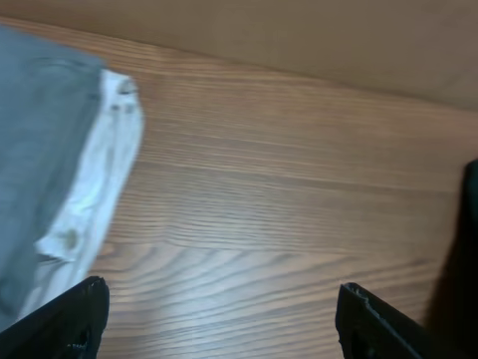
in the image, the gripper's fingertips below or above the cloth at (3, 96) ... below
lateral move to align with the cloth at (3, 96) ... left: 16.2 centimetres
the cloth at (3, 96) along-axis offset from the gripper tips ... 16.6 centimetres
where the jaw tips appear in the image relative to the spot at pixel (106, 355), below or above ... above
